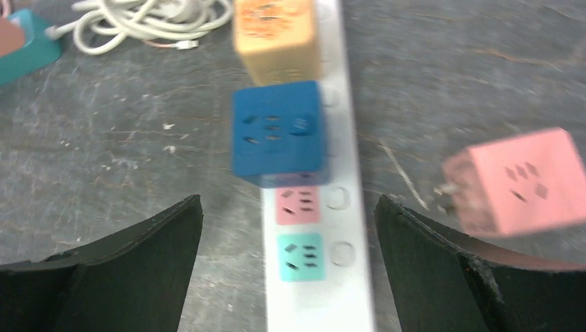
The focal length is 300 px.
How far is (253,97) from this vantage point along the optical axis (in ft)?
0.64

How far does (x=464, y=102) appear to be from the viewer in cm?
26.0

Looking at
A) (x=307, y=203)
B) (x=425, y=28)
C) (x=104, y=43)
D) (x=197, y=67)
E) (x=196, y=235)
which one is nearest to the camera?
(x=196, y=235)

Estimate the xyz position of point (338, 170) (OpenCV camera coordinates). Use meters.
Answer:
(0.037, 0.003, 0.235)

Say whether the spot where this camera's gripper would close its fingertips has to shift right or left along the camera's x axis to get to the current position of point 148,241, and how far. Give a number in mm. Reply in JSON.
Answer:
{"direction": "left", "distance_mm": 43}

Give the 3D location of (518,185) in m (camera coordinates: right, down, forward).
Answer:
(0.142, 0.012, 0.186)

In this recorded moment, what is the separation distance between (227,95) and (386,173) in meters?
0.17

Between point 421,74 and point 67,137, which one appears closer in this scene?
point 421,74

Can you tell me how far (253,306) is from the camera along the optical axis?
0.835ft

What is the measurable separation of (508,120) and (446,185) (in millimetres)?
77

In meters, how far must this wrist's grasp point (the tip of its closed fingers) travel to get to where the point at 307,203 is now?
0.09

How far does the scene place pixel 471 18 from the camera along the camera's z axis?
0.899 feet

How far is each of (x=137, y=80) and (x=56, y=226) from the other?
0.561ft

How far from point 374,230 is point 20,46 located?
0.41 metres

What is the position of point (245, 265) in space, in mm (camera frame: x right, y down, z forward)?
(-40, 86, 263)

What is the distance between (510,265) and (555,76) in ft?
0.91

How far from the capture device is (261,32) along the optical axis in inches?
8.00

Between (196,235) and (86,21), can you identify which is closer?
(196,235)

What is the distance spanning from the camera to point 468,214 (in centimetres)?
22.2

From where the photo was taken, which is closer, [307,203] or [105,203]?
[307,203]

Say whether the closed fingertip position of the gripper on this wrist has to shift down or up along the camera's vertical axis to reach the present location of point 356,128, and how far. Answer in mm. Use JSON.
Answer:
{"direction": "up", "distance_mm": 52}

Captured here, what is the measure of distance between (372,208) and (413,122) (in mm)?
84

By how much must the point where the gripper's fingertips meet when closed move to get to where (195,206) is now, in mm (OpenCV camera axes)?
(-42, 1, -12)

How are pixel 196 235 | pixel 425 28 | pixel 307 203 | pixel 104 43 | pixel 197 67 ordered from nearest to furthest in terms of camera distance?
pixel 196 235
pixel 307 203
pixel 425 28
pixel 197 67
pixel 104 43

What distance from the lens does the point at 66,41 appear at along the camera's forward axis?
34.8cm

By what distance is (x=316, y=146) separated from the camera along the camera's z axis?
180 mm

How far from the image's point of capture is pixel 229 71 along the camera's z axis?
304mm
